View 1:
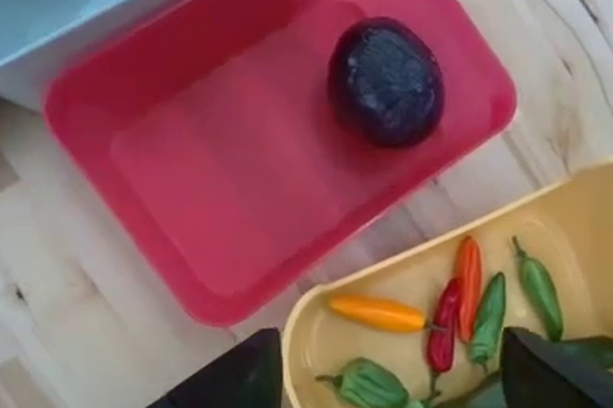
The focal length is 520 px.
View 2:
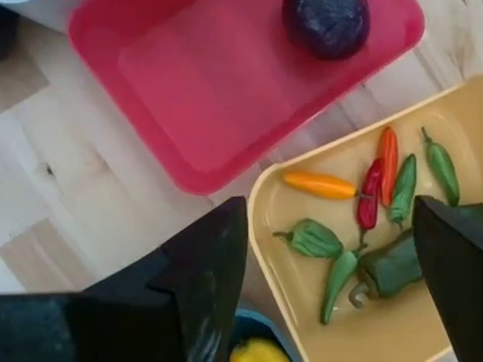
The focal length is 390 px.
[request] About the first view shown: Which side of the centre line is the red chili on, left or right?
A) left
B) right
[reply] B
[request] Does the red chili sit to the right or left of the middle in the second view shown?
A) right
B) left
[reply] A
